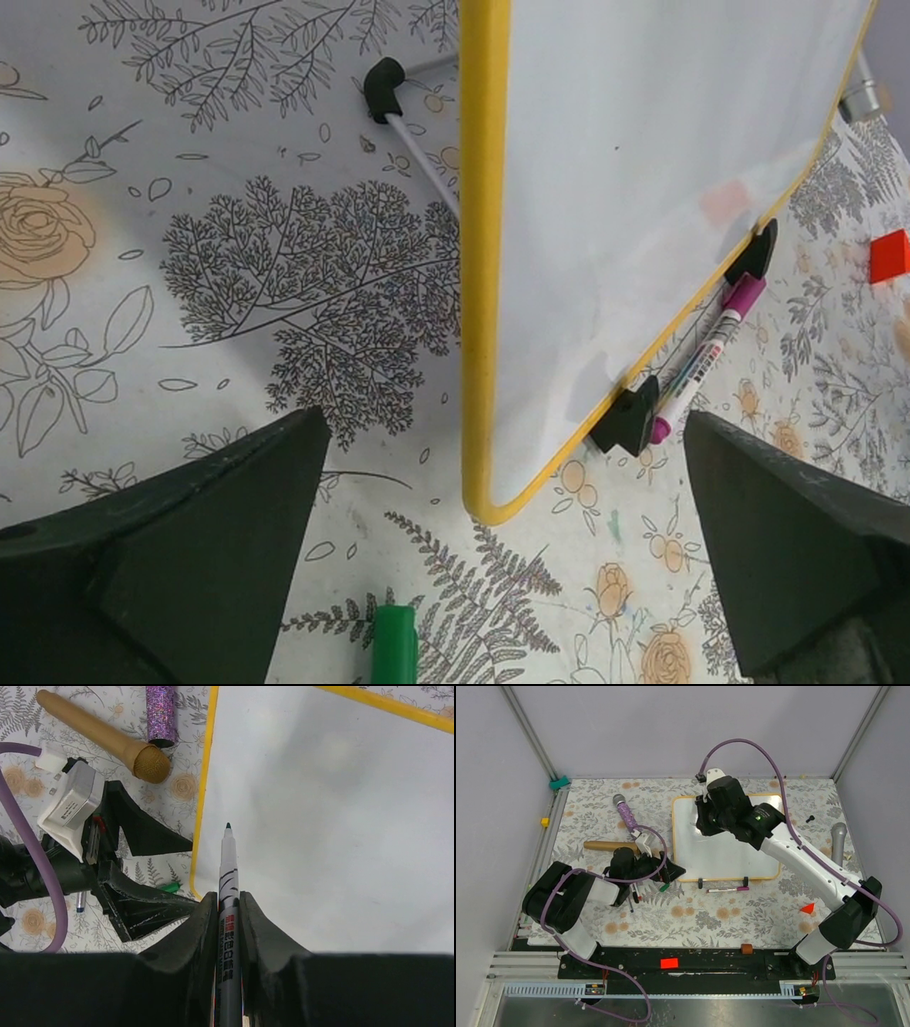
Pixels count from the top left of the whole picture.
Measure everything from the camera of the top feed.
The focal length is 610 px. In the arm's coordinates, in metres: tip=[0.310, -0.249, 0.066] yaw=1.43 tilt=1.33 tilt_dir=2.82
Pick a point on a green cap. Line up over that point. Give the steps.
Green cap: at (392, 645)
Spot straight below the gripper: (501, 424)
Offset right in the image ≈ -0.001 m
Offset up in the image ≈ -0.051 m
Image right, in the arm's axes = (cos(yaw), sin(yaw)) = (cos(1.43), sin(1.43)) = (0.140, 0.990)
Image up, in the arm's axes = (-sin(yaw), cos(yaw)) = (-0.990, 0.140)
Move = offset right · image right + offset up · image up = -0.001 · (0.140, 0.990) + (-0.051) · (-0.990, 0.140) = (0.050, -0.008) m
Target = tip + move = (0.310, -0.249) + (0.050, -0.008) = (0.360, -0.257) m
Length of the move = √(0.050² + (-0.008)²) = 0.051 m
Lined up before the move (within 0.02 m)? 0.051 ≥ 0.02, so no
